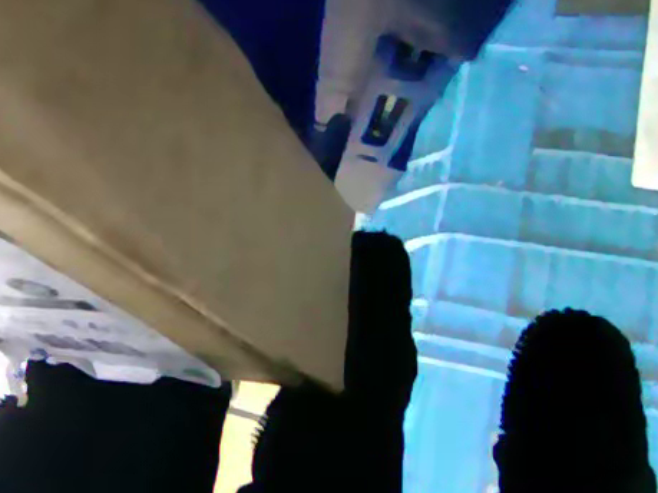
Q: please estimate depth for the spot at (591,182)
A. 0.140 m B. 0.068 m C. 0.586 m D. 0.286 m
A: D.
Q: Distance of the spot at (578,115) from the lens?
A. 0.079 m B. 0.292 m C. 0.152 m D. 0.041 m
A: B.
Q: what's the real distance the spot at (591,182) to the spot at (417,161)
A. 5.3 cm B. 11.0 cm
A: A.
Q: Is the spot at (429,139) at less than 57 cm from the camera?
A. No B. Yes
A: B.
